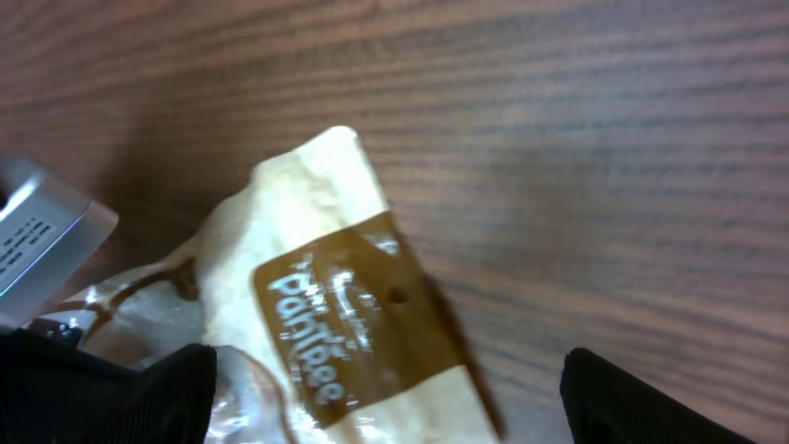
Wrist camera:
Input: Which way should I jog the tool to line it up with the tan packet at (291,287), left or right?
Output: Left
Input: Along the gripper's forward direction, how far do the fingertips have left to the tan packet at (291,287)?
Output: Roughly 3.0 in
